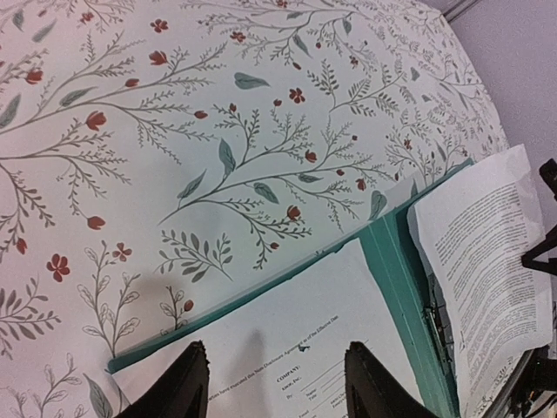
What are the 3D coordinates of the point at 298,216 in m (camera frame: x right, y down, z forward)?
(0.017, 0.009, 0.230)

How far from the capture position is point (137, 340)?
0.162 meters

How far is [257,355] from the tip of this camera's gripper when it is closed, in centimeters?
11.0

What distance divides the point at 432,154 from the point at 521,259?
18.1cm

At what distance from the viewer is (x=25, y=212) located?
0.148 m

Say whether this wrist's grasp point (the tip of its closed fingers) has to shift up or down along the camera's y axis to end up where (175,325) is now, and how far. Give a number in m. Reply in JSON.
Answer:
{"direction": "down", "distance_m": 0.026}

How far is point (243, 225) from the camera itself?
21.0cm

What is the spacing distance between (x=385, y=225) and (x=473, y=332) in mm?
185

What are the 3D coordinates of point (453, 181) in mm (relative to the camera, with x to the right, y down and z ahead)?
(193, -25, 283)

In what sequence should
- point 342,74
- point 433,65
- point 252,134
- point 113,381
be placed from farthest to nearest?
point 433,65 → point 342,74 → point 252,134 → point 113,381

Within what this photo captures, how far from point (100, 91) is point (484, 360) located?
1.652 ft

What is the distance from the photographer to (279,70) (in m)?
0.258

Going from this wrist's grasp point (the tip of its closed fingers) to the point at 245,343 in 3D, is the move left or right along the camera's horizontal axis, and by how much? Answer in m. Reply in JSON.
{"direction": "left", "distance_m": 0.021}

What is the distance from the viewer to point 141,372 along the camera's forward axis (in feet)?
0.500

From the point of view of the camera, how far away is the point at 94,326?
0.502 feet

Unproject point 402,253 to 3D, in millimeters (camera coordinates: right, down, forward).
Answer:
(121, 47, 264)

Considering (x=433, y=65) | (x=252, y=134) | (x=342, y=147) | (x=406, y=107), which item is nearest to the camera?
(x=252, y=134)

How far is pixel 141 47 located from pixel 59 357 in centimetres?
24.1

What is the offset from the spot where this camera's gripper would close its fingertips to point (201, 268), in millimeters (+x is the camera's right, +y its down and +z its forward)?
(-50, -10, 99)

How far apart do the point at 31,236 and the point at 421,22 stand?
2.038ft

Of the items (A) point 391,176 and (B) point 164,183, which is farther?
(A) point 391,176

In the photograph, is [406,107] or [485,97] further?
[485,97]

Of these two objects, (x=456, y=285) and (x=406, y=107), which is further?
(x=406, y=107)

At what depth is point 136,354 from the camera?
0.160 meters

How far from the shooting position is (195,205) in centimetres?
19.9

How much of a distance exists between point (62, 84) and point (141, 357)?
0.206 metres

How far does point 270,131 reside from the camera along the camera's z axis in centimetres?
23.8
